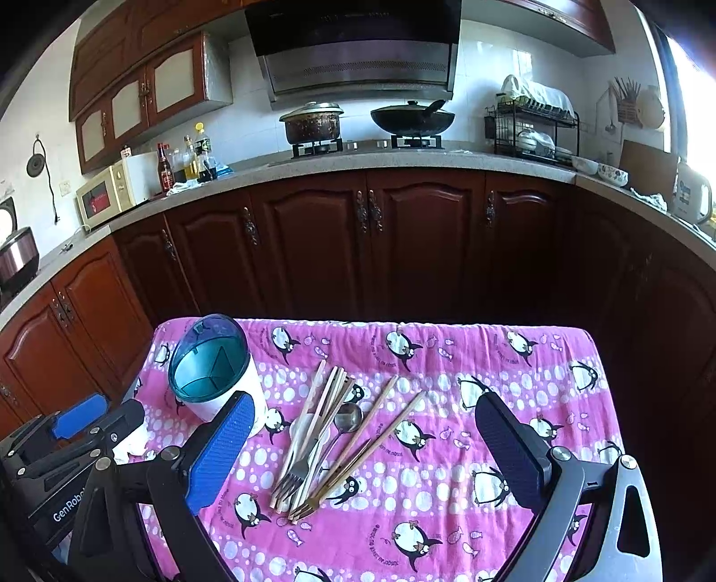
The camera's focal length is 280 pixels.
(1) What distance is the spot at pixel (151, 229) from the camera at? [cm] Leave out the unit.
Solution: 86.7
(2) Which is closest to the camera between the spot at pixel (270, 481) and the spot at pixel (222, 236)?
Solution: spot at pixel (270, 481)
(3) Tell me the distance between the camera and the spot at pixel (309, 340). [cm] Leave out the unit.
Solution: 43.7
